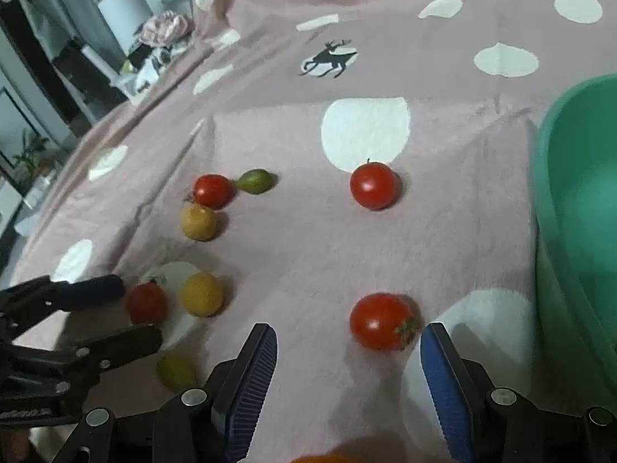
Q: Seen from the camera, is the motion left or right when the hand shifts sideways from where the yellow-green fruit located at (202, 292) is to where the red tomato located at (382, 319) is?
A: right
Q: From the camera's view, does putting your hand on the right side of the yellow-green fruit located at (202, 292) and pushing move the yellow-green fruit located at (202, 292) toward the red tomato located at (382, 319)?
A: no
